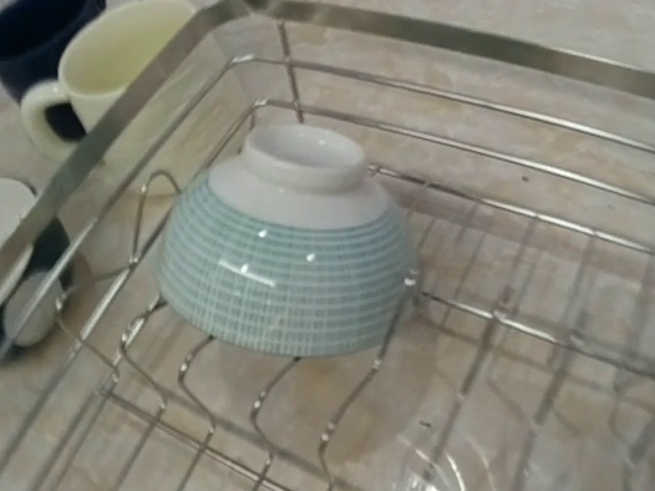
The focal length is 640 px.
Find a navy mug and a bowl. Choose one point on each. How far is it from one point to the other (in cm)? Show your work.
Navy mug: at (32, 30), depth ≈ 40.9 cm
Bowl: at (287, 258), depth ≈ 21.7 cm
Difference across the image ≈ 28.9 cm
Depth difference = 40.9 - 21.7 = 19.2 cm
Straight-line distance = √(difference across the image² + depth difference²) = √(28.9² + 19.2²) = 34.7 cm
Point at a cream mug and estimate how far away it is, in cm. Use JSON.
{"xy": [118, 44], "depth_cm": 37.2}
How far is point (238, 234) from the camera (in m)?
0.219
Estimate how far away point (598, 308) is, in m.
0.304
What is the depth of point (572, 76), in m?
0.244
